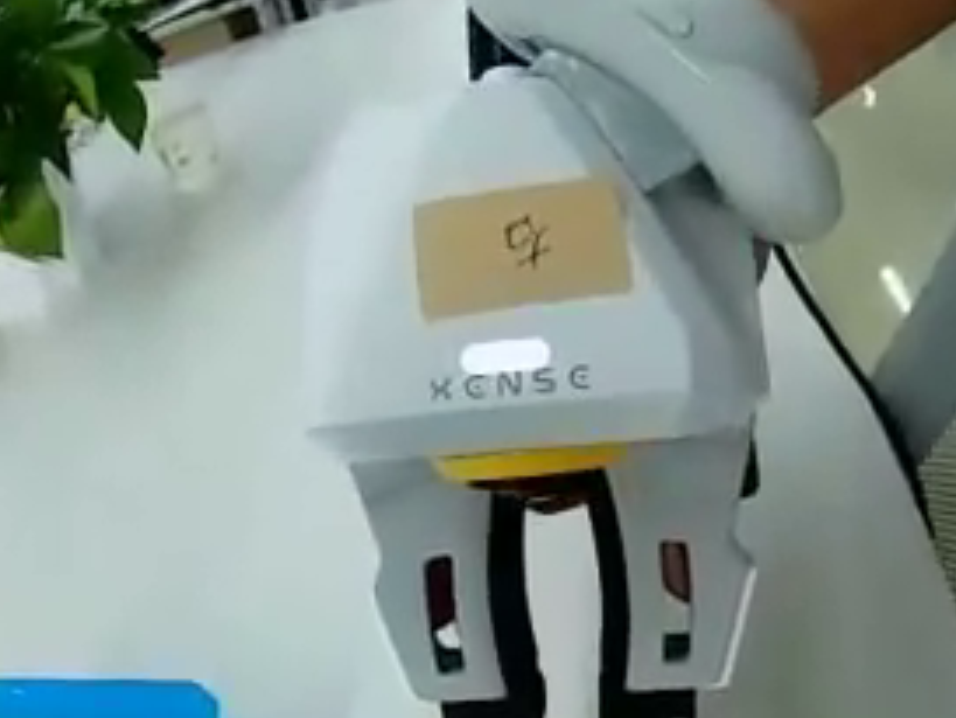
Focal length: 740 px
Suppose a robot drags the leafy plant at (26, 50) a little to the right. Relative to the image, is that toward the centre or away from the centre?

Toward the centre

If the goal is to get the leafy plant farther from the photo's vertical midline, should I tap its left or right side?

Right

